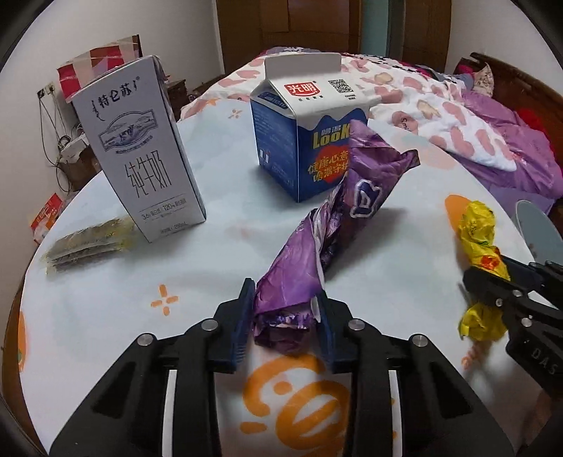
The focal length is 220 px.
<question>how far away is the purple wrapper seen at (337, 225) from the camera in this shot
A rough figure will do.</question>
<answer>Roughly 11 cm.</answer>
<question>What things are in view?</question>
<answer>Purple wrapper, yellow wrapper, two boxes, clear packet, white table, bed, black gripper fingers.</answer>
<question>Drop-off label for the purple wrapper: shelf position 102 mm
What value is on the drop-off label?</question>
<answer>The drop-off label says 102 mm.</answer>
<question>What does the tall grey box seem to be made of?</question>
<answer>It seems to be made of cardboard.</answer>
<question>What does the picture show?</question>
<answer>A black gripper is around a crumpled purple wrapper over a white table with boxes and other packaging on it, with a bed in the background.</answer>
